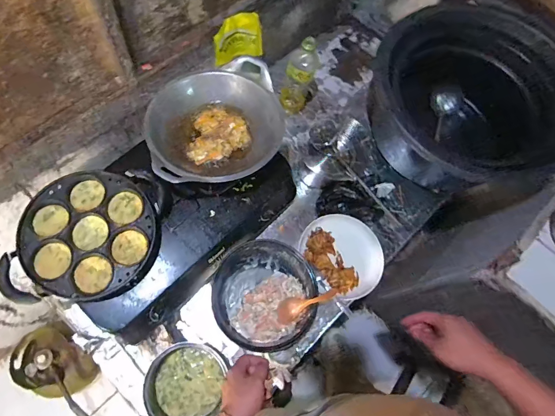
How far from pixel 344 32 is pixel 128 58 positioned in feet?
2.549

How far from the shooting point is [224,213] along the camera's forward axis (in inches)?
32.03

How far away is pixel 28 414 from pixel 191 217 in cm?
118.5

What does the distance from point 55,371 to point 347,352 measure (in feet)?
3.530

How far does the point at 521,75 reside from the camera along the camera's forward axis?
1034mm

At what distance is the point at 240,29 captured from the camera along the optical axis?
3.088ft

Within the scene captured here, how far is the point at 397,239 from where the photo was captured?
0.980m

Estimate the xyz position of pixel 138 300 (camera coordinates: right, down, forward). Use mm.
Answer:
(-310, 205, 719)

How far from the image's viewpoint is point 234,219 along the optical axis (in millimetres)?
824

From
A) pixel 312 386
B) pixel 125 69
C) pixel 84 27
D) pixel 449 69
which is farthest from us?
pixel 312 386

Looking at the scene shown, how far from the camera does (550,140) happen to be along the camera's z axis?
3.386ft

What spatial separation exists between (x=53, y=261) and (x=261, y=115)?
1.853 ft

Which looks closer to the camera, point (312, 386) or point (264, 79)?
point (264, 79)

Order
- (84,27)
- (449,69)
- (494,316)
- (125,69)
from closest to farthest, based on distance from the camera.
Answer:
(84,27), (125,69), (494,316), (449,69)

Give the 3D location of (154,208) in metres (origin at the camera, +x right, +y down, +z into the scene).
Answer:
(-0.272, 0.001, 0.722)

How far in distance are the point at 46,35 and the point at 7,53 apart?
8.2cm

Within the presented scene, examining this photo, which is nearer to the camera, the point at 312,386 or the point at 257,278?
the point at 257,278

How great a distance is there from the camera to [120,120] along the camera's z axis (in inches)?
34.48

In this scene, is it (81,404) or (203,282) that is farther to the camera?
(81,404)

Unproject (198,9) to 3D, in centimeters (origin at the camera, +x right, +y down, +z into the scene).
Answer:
(-20.6, -51.1, 86.7)

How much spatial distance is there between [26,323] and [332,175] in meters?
1.277

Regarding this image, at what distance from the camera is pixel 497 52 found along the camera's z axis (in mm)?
1050

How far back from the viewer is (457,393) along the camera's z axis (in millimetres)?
1233
